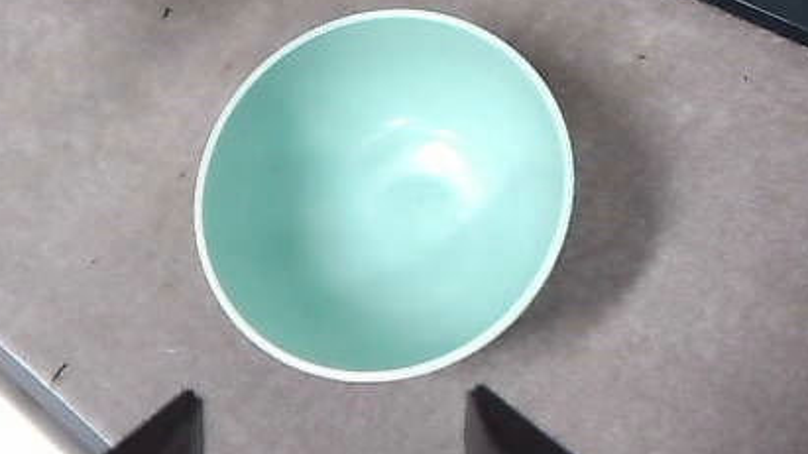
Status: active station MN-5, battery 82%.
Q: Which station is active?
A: The active station is MN-5.
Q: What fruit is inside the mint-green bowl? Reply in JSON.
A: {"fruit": null, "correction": "The bowl is empty."}
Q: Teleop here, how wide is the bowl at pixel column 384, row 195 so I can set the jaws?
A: 12 centimeters
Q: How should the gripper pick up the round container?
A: Pinch it gently by the rim.
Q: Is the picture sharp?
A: No, it's a bit soft and blurry.
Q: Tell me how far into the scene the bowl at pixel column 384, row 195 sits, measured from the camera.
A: 33 centimeters
